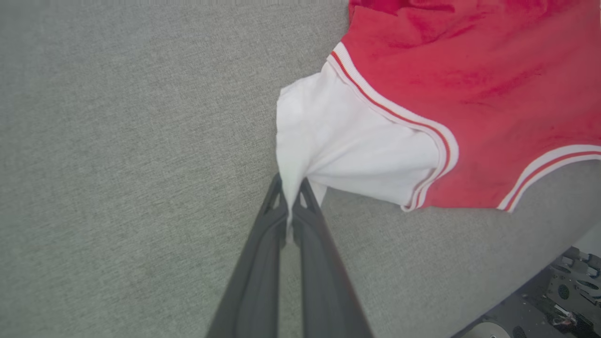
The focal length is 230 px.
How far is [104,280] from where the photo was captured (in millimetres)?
141

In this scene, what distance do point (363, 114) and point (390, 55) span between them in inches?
2.31

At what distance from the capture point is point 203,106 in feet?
0.561

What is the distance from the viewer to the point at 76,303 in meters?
0.137

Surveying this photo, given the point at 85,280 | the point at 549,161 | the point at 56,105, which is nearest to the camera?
the point at 85,280

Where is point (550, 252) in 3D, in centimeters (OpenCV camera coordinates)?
(22.2, 8.0, 18.9)

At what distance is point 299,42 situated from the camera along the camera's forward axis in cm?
19.2

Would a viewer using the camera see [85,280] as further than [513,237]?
No

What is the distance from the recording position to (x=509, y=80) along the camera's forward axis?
18.7 centimetres

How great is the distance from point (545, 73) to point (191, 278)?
1.098 ft

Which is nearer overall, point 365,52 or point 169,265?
point 169,265

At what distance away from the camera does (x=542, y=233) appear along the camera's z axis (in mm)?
188

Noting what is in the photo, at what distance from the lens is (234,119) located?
17.0 cm

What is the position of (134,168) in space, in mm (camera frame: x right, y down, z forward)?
(-116, 5, 157)

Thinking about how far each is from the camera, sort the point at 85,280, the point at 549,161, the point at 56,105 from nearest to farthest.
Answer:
the point at 85,280 → the point at 56,105 → the point at 549,161

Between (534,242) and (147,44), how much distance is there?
1.204 ft

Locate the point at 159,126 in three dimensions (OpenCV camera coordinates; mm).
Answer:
(-102, -26, 165)

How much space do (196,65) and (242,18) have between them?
6.0 cm

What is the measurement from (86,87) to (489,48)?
1.083ft

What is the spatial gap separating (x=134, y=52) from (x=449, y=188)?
10.64 inches

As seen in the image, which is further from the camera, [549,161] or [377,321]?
[549,161]

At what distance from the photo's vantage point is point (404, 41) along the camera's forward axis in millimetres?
183

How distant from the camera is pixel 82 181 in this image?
0.500 ft
